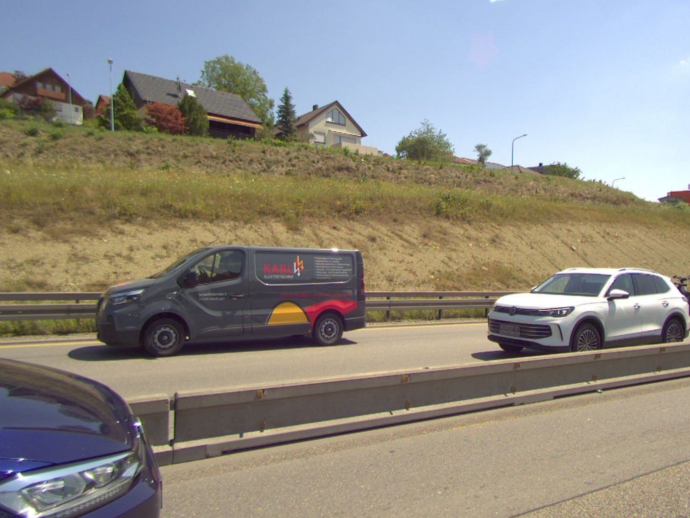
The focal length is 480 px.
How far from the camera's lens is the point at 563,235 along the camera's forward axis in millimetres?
30378

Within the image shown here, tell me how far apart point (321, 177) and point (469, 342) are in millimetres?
27358

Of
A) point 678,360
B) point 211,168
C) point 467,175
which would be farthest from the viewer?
point 467,175

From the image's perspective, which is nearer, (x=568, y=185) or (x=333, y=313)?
(x=333, y=313)

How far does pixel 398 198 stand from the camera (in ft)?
87.6

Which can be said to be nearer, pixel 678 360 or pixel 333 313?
pixel 678 360

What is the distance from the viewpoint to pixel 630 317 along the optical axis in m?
8.48

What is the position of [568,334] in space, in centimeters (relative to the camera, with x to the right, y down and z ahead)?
(387, 125, 811)

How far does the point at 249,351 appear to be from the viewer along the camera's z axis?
850 centimetres

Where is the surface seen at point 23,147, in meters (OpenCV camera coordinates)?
(-20.04, -6.66, 31.61)

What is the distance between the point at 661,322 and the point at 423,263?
12.8m

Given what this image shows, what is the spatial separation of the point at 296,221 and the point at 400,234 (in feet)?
17.1

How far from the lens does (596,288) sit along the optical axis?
393 inches

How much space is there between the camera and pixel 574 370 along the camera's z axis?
603cm

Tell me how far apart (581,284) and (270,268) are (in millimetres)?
6655

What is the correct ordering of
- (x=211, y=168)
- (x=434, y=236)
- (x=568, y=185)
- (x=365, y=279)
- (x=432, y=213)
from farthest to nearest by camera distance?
(x=568, y=185)
(x=211, y=168)
(x=432, y=213)
(x=434, y=236)
(x=365, y=279)

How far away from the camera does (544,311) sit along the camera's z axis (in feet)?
27.7

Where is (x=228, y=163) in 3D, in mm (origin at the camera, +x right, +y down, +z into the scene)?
(-8416, -6592, 35720)

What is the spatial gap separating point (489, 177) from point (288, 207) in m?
30.5

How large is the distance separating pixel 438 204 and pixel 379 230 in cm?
610

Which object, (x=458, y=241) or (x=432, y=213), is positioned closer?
(x=458, y=241)

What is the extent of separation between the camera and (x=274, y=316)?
9.29 meters

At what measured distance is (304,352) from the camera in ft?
27.8
